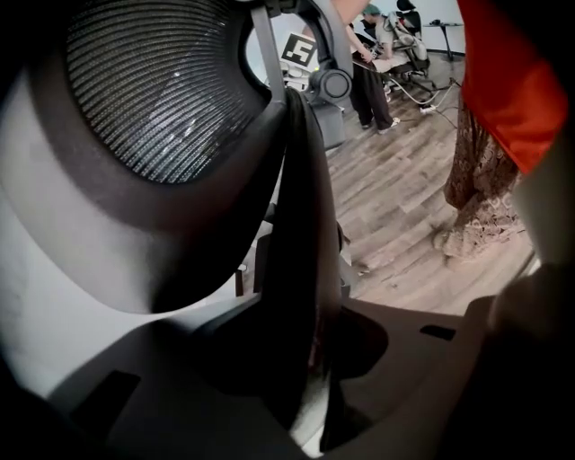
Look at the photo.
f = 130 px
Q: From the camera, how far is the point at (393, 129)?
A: Around 99.2 cm
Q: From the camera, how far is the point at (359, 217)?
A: Around 98.9 cm
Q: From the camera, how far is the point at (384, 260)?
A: Around 76.7 cm
